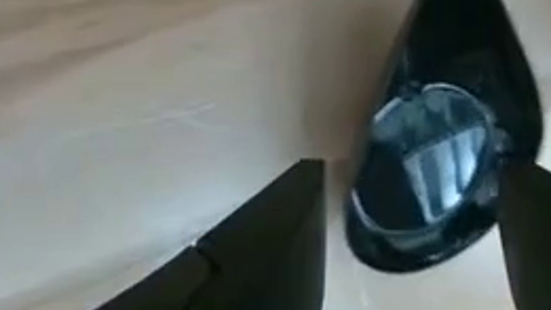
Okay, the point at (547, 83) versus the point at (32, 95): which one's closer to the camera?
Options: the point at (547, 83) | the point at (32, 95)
the point at (32, 95)
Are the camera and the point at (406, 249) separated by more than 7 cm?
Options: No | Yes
Yes
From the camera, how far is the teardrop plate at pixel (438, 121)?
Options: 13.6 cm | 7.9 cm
13.6 cm
